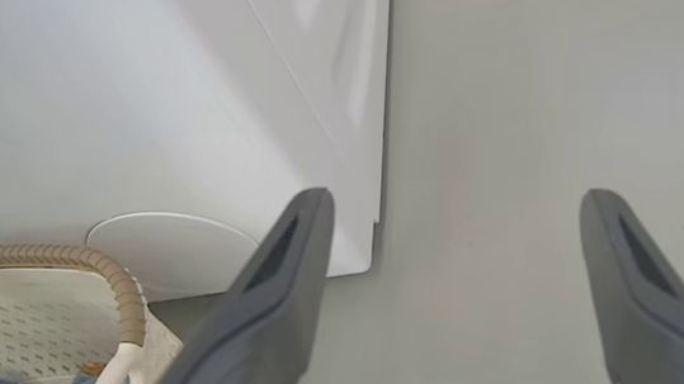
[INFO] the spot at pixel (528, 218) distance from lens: 42.1 centimetres
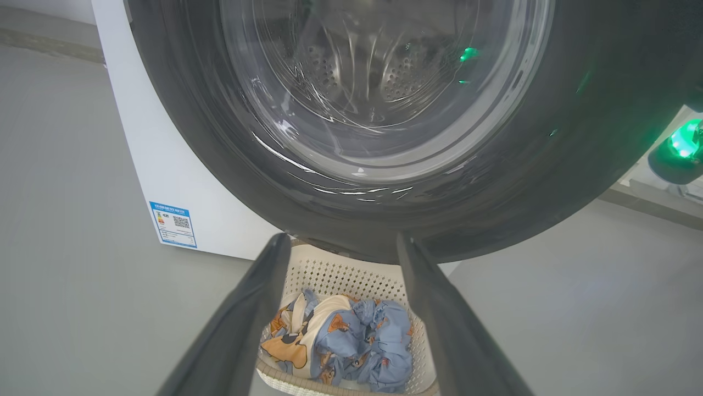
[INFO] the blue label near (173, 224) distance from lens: 48.0 centimetres
